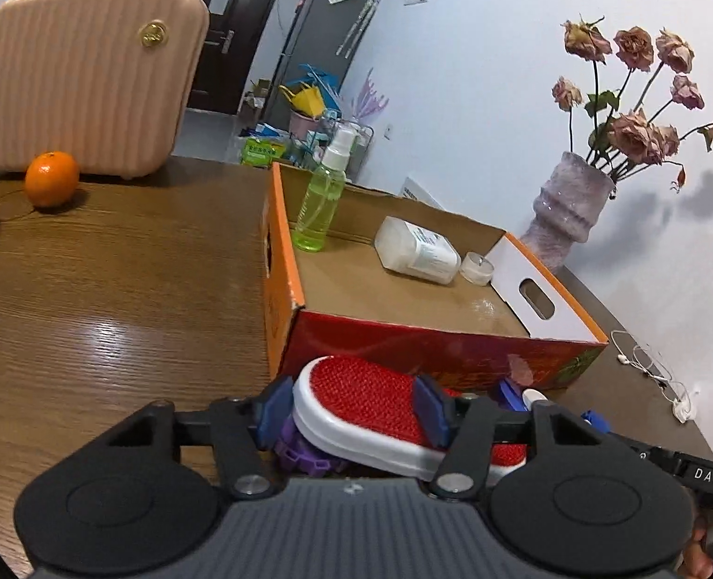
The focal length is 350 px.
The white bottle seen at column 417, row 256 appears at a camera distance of 0.358 m.
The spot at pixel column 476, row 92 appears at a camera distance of 1.169 m.
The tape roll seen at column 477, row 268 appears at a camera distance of 0.429 m.
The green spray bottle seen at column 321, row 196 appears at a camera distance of 0.316 m.
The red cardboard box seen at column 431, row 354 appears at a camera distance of 0.204 m.
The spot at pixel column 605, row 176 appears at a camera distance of 0.497 m.
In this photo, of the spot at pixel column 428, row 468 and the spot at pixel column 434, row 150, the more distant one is the spot at pixel column 434, row 150.
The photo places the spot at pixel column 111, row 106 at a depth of 0.263 m.
